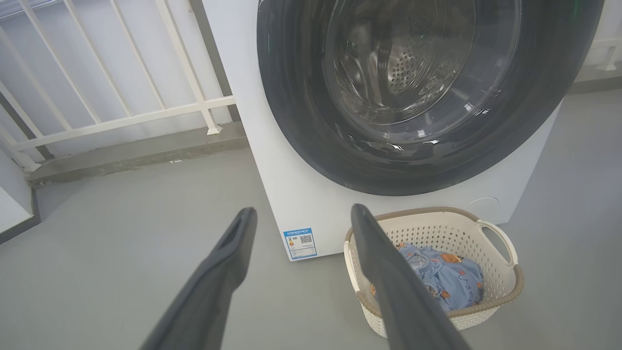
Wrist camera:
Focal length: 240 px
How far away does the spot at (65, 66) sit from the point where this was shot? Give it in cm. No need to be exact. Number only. 93
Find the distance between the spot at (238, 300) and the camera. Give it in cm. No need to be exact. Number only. 56
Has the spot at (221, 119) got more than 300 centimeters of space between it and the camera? No
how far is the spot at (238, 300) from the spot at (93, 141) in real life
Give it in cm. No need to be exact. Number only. 122
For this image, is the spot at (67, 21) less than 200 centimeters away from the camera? Yes
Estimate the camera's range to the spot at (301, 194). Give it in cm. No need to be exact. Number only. 48
